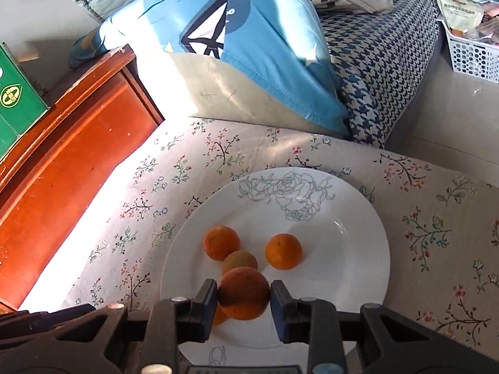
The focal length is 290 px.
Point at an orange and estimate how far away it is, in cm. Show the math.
Location: (283, 250)
Edges: (265, 251), (302, 251)
Size in the image = 302 - 265 = 37 px
Actual size ≈ 2.9 cm
Distance from the camera = focal length × actual size / size in the image = 290 × 2.9 / 37 = 22.7 cm
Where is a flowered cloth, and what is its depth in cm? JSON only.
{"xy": [472, 250], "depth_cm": 17.9}
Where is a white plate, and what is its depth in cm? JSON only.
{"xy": [344, 268], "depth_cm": 21.5}
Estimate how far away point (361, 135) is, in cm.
35.2
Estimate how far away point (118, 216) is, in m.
0.387
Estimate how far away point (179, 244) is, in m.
0.287
